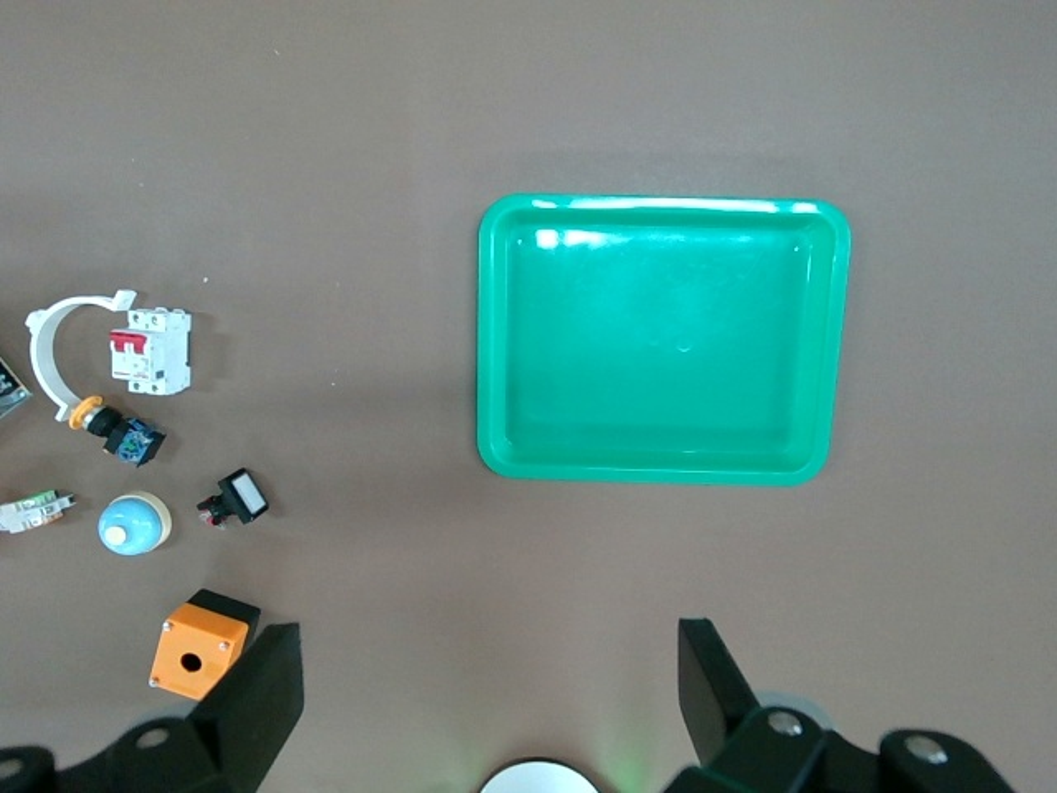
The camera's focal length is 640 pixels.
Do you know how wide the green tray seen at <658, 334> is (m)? 0.332 meters
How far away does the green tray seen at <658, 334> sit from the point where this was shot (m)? 0.612 meters
